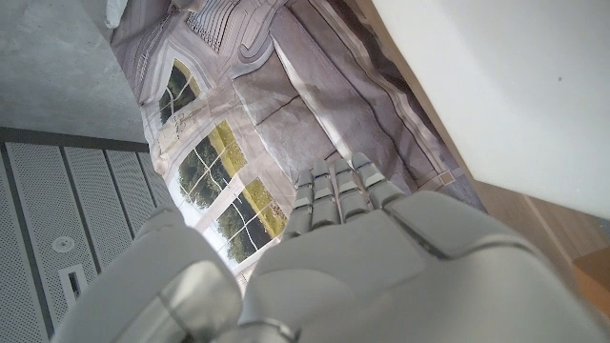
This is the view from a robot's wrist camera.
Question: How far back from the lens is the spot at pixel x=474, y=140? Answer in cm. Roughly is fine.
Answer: The depth is 31 cm.

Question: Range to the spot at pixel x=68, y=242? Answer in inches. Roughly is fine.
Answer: 43 in, roughly.

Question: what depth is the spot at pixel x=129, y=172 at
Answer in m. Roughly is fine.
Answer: Roughly 1.43 m.

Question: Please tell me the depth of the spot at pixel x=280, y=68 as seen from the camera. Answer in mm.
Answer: Close to 608 mm.

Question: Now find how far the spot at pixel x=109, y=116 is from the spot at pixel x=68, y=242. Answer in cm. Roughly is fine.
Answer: Looks like 75 cm.

